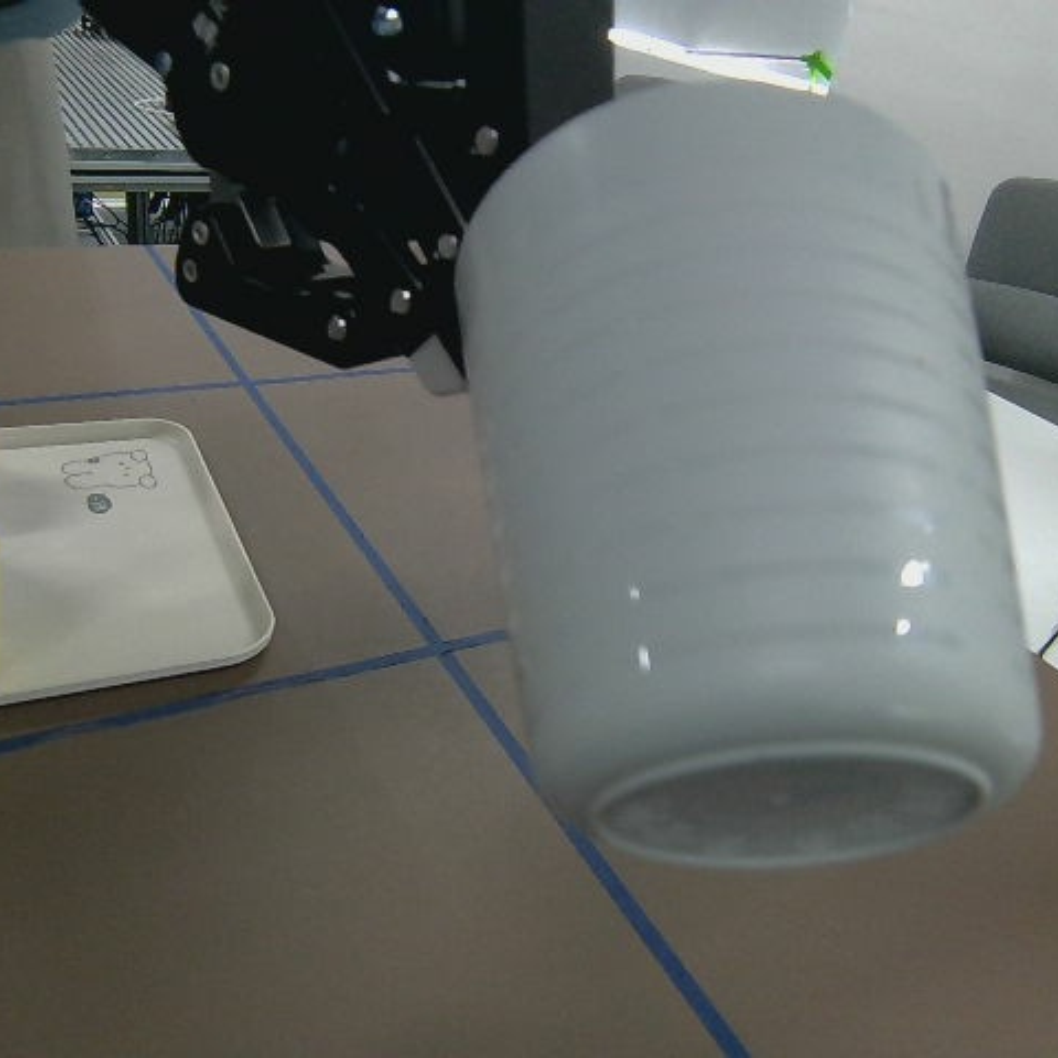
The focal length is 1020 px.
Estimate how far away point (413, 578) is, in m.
0.700
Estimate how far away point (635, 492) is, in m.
0.138
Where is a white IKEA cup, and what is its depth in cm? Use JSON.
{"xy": [721, 347], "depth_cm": 13.9}
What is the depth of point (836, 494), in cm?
13.3
